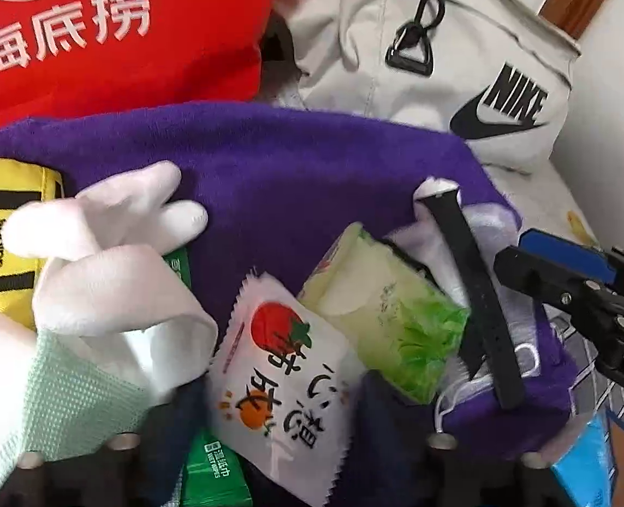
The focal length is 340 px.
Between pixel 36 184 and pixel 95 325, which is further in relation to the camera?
pixel 36 184

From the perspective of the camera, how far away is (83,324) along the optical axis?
0.07m

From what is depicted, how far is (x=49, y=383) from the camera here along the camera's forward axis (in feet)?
0.22

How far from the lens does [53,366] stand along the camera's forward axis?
68 mm

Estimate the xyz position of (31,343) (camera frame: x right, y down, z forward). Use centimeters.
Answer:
(-7.8, 2.3, 6.7)

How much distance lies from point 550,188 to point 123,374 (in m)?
0.44

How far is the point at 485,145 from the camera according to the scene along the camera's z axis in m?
0.24

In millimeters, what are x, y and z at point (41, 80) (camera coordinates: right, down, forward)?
(-138, -98, 117)

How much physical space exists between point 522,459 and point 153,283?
0.358ft

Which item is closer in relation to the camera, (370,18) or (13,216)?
(13,216)

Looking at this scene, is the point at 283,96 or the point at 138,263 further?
the point at 283,96

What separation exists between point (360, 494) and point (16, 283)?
0.17 meters

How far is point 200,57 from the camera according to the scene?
0.509 ft

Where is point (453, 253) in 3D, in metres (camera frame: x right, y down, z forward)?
(0.082, -0.001, 0.182)

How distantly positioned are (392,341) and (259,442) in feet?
0.22

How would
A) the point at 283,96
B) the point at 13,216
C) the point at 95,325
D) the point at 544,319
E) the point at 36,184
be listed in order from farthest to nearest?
the point at 283,96 → the point at 544,319 → the point at 36,184 → the point at 13,216 → the point at 95,325

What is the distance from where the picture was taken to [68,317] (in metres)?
0.07

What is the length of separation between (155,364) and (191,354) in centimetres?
1.2

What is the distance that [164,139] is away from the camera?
0.17 meters

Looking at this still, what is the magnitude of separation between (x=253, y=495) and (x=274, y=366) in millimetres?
58

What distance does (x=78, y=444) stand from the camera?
0.231ft

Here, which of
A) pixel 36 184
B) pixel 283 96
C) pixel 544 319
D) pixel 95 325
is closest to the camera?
pixel 95 325

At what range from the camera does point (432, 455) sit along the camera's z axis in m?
0.07
